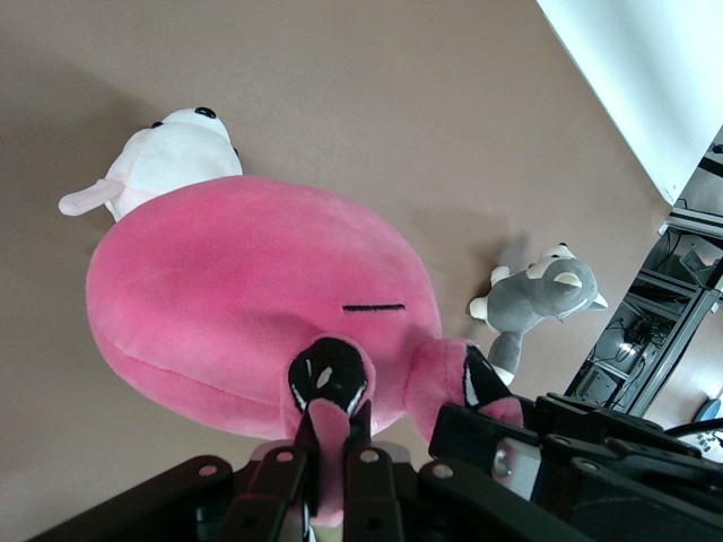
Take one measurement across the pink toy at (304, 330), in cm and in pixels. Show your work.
Actual size: about 12.1 cm
Endpoints: (184, 413), (416, 255)
Size in the image = sqrt((416 - 184)^2 + (413 - 255)^2) = 281 px
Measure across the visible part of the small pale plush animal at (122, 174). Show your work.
Actual size: about 12.8 cm
Endpoints: (63, 197), (228, 135)
Size in the image = sqrt((228 - 63)^2 + (197 - 135)^2) = 176 px
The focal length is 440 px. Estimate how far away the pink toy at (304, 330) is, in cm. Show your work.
Distance from the camera = focal length * actual size / size in the image = 440 * 12.1 / 281 = 18.9 cm
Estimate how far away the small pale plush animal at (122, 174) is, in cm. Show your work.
Distance from the camera = focal length * actual size / size in the image = 440 * 12.8 / 176 = 32.0 cm
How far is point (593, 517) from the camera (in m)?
0.151
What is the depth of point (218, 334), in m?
0.169
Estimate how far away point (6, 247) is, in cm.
41.5
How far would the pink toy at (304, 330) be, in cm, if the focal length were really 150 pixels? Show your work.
Distance from the camera = focal length * actual size / size in the image = 150 * 12.1 / 281 = 6.5 cm
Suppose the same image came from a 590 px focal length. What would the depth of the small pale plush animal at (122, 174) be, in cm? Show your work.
Distance from the camera = focal length * actual size / size in the image = 590 * 12.8 / 176 = 42.9 cm
